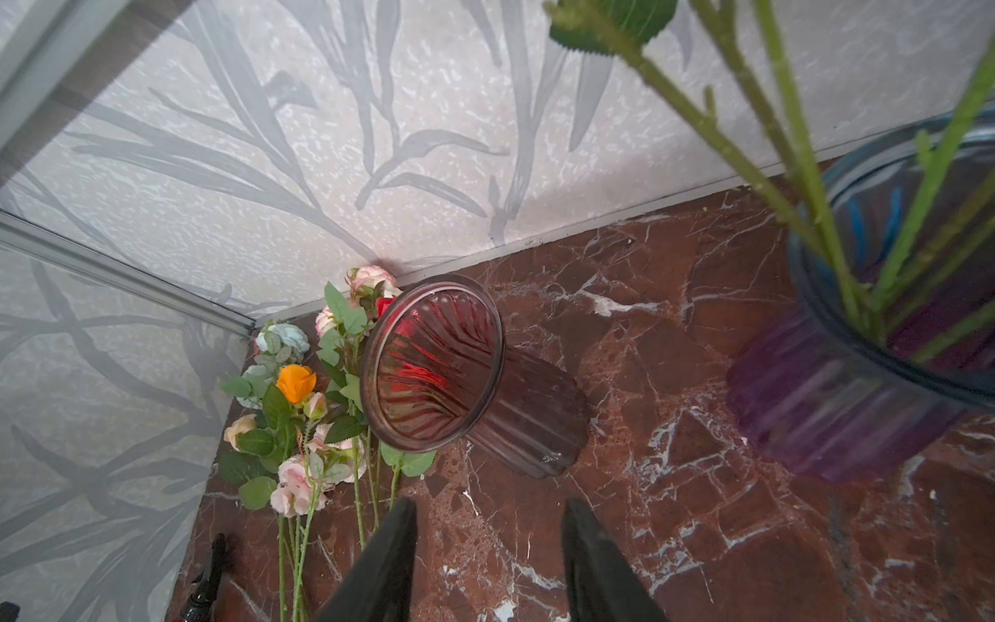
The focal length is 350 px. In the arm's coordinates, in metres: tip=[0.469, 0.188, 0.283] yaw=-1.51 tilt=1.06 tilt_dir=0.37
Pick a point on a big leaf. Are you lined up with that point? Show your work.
Big leaf: at (257, 489)
Spot straight below the gripper: (629, 519)
Offset right in the image ≈ -0.407 m
Offset up in the image ≈ 0.036 m
Image right, in the arm's axes = (cos(yaw), sin(yaw)) = (cos(-1.51), sin(-1.51)) = (0.061, -0.998)
Image up, in the arm's axes = (-sin(yaw), cos(yaw)) = (0.998, 0.061)
Move = offset right × image right + offset up × image up = -0.407 × (0.061, -0.998) + 0.036 × (0.998, 0.061) = (0.011, 0.408) m
New position = tip + move = (0.469, 0.188) + (0.011, 0.408) = (0.480, 0.596) m
Length of the move = √(0.011² + 0.408²) = 0.408 m
Lined up (within 0.02 m)? 0.408 ≥ 0.02, so no
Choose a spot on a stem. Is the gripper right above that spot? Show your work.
Stem: at (834, 255)
Spot straight below the gripper: (629, 519)
Offset right in the image ≈ 0.115 m
Offset up in the image ≈ 0.073 m
Image right, in the arm's axes = (cos(yaw), sin(yaw)) = (cos(-1.51), sin(-1.51)) = (0.061, -0.998)
Image up, in the arm's axes = (-sin(yaw), cos(yaw)) = (0.998, 0.061)
Move = offset right × image right + offset up × image up = 0.115 × (0.061, -0.998) + 0.073 × (0.998, 0.061) = (0.080, -0.110) m
New position = tip + move = (0.469, 0.188) + (0.080, -0.110) = (0.549, 0.078) m
Length of the move = √(0.080² + (-0.110)²) = 0.136 m
Lined up (within 0.02 m)? 0.136 ≥ 0.02, so no
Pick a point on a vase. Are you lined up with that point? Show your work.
Vase: at (837, 409)
Spot straight below the gripper: (629, 519)
Offset right in the image ≈ 0.129 m
Offset up in the image ≈ 0.044 m
Image right, in the arm's axes = (cos(yaw), sin(yaw)) = (cos(-1.51), sin(-1.51)) = (0.061, -0.998)
Image up, in the arm's axes = (-sin(yaw), cos(yaw)) = (0.998, 0.061)
Move = offset right × image right + offset up × image up = 0.129 × (0.061, -0.998) + 0.044 × (0.998, 0.061) = (0.052, -0.126) m
New position = tip + move = (0.469, 0.188) + (0.052, -0.126) = (0.521, 0.062) m
Length of the move = √(0.052² + (-0.126)²) = 0.136 m
Lined up (within 0.02 m)? 0.136 ≥ 0.02, so no
